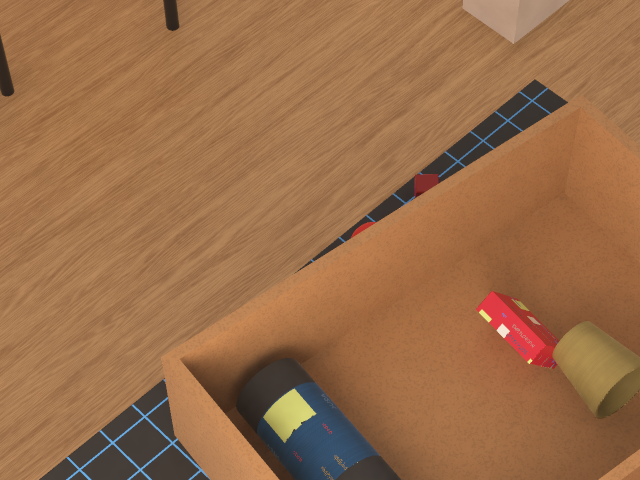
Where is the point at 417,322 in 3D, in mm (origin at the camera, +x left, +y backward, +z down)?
(-117, -1904, 99)

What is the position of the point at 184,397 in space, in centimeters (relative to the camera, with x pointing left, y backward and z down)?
(14.4, -169.0, 16.7)

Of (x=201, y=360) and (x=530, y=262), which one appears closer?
(x=201, y=360)

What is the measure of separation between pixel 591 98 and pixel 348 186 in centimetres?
55.1

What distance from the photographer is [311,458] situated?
1.710m

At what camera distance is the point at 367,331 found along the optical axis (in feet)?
6.224

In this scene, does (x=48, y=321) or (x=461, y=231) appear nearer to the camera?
(x=461, y=231)

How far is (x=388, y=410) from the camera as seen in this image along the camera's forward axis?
6.017 ft

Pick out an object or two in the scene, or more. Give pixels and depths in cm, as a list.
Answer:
- cup (598,368): 177.6 cm

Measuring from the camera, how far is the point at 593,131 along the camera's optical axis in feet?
6.184

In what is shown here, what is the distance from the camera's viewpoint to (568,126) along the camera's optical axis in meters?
1.894

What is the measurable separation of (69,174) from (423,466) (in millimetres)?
1566

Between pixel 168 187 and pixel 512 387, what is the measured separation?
1435mm

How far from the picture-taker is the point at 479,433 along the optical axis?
5.956 ft

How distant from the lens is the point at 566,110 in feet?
6.158

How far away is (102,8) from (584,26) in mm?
1037

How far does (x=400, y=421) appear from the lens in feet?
5.989

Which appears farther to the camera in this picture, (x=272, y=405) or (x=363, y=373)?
(x=363, y=373)
